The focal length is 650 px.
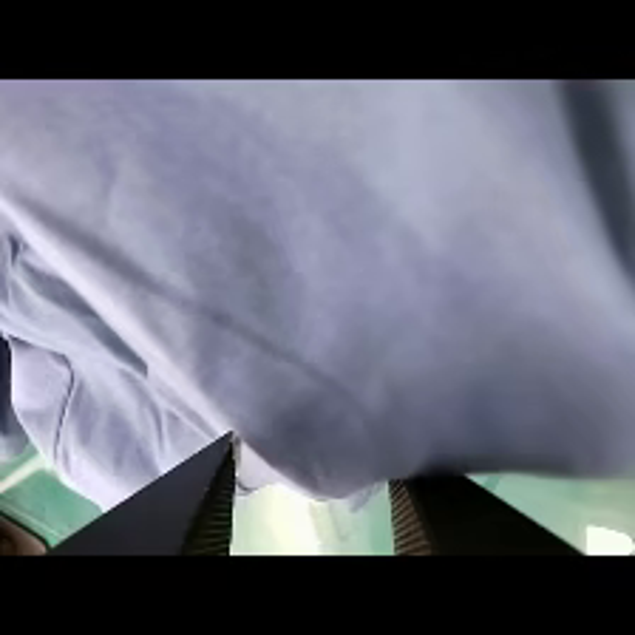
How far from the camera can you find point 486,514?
12.1 cm

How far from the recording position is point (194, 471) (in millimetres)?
140

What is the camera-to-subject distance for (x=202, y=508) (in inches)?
5.17

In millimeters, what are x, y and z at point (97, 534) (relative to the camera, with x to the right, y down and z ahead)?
(-30, 31, 111)

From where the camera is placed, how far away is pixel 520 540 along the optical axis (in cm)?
11.1

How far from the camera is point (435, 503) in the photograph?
132 millimetres

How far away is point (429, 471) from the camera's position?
144 mm

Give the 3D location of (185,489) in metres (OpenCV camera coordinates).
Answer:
(-0.018, 0.028, 0.131)

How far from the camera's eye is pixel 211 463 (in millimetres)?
145

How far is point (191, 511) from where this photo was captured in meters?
0.12

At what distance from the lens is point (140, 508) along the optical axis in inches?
4.77

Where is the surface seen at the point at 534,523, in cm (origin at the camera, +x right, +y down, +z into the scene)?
(4.7, 3.1, 11.8)
